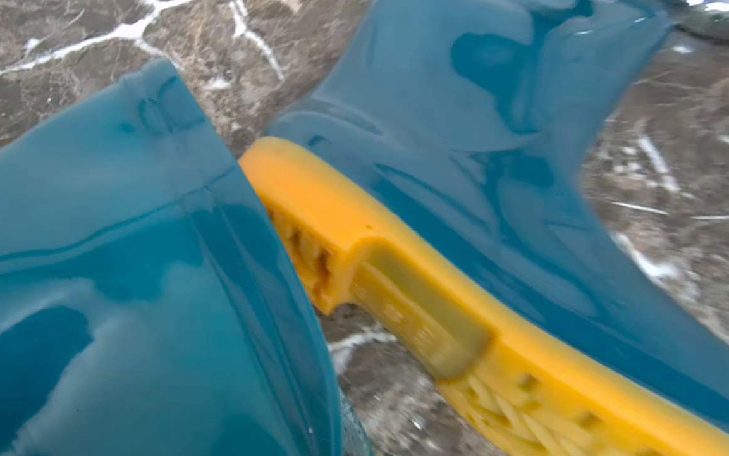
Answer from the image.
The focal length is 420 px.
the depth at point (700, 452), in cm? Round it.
12 centimetres
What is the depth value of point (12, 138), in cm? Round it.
22 centimetres
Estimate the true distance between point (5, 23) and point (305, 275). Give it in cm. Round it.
24 centimetres
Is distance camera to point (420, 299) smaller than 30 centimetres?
yep
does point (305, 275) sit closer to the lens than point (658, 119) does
yep
